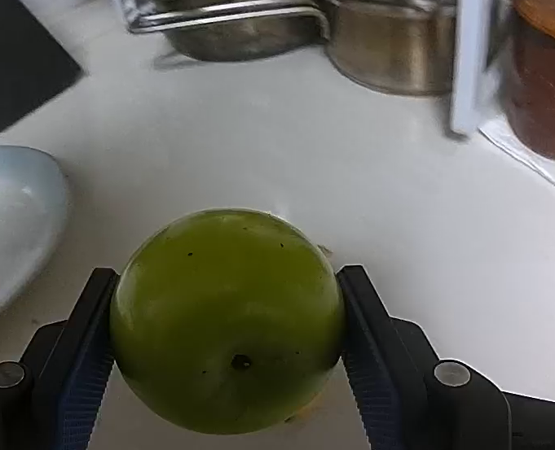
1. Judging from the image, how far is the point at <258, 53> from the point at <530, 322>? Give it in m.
0.335
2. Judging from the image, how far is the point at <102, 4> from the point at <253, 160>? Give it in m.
0.330
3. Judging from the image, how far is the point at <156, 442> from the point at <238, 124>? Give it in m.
0.251
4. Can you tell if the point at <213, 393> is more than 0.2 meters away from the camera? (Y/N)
N.
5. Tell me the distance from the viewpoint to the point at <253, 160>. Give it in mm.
358
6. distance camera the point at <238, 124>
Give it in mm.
390
